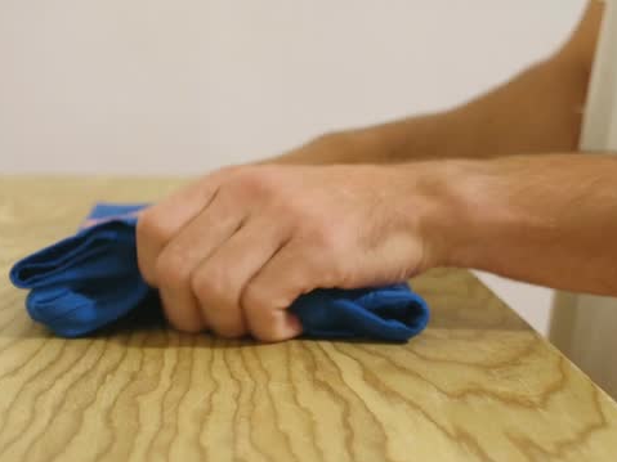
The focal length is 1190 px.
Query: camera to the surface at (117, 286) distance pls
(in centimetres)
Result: roughly 53.4 cm
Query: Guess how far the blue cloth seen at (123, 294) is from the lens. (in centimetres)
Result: roughly 52.8 cm
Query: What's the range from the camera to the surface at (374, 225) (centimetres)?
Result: roughly 50.8 cm
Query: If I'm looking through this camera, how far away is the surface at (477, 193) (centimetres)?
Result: roughly 51.4 cm
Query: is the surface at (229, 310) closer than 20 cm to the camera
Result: no
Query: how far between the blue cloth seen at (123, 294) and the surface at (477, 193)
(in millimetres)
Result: roughly 160 mm
